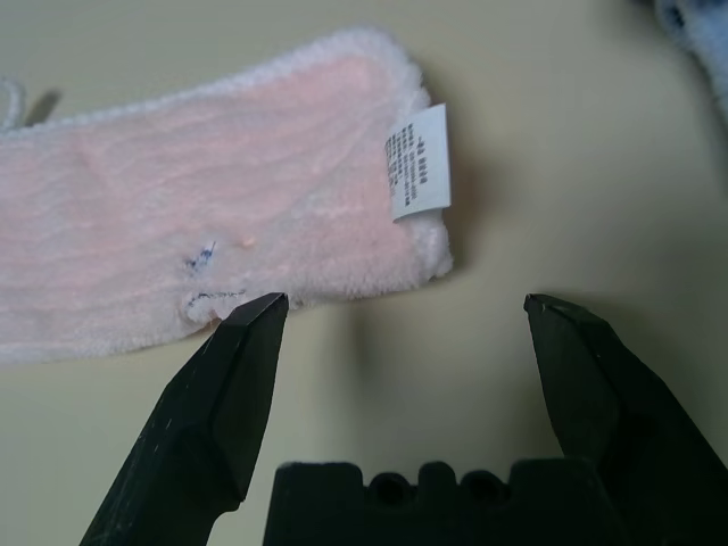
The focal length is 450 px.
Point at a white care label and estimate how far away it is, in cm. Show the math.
Position in the image: (416, 162)
Opposite edges: (414, 113), (421, 212)
Size in pixels = sqrt((421 - 414)^2 + (212 - 113)^2) = 99 px
Actual size ≈ 3.1 cm
Depth = focal length * actual size / size in pixels = 450 * 3.1 / 99 = 14.1 cm
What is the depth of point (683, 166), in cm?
13.2
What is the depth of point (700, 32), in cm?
14.1
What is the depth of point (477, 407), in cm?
13.1
